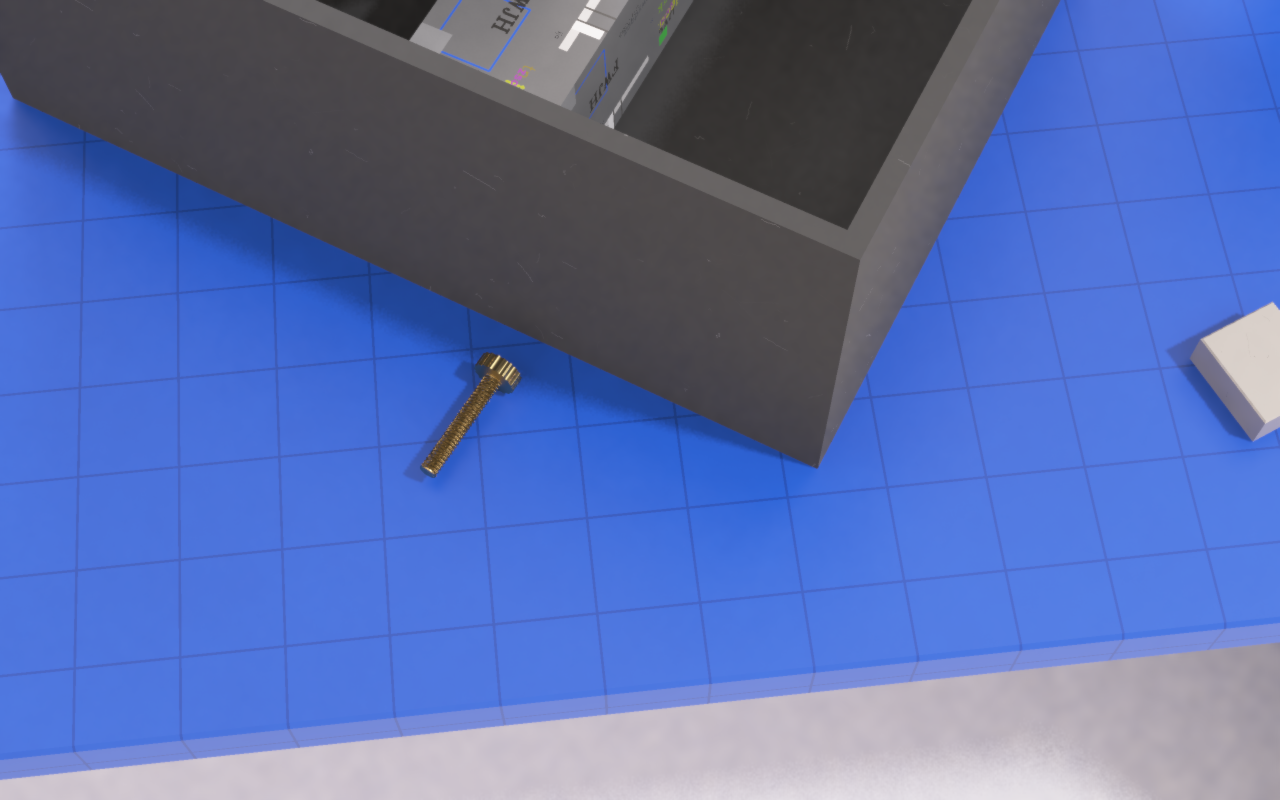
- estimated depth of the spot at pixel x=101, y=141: 857 millimeters
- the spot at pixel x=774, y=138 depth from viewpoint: 854 millimeters
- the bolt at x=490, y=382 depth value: 790 millimeters
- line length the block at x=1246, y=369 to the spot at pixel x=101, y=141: 504 millimeters
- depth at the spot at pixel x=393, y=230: 790 millimeters
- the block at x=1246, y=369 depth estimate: 786 millimeters
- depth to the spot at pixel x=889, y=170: 649 millimeters
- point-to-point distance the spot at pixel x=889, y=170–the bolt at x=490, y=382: 215 millimeters
